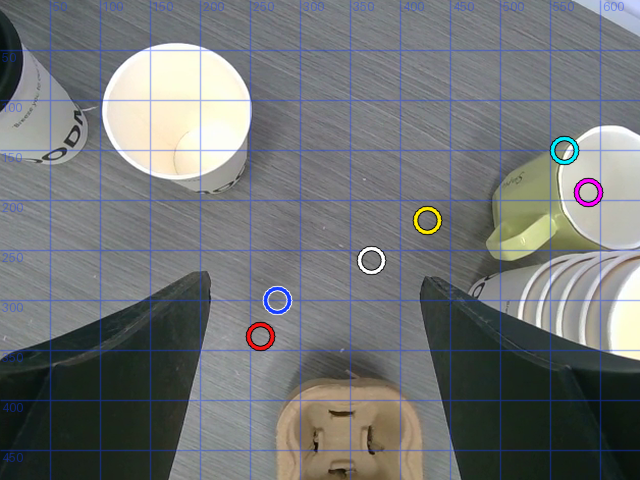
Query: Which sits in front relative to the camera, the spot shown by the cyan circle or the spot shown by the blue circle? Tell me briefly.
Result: the spot shown by the cyan circle
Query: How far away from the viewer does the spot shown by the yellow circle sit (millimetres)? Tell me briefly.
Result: Roughly 364 millimetres.
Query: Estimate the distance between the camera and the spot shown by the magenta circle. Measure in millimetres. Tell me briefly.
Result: Depth: 323 millimetres.
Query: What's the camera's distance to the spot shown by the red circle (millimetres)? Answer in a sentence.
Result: I'd estimate 343 millimetres.
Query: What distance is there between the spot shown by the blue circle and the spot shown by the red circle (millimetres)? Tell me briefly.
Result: 34 millimetres or so.
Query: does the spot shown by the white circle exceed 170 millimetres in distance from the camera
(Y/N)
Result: Y
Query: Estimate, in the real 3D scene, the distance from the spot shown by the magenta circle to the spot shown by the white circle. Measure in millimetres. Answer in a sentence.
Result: It comes to 186 millimetres.
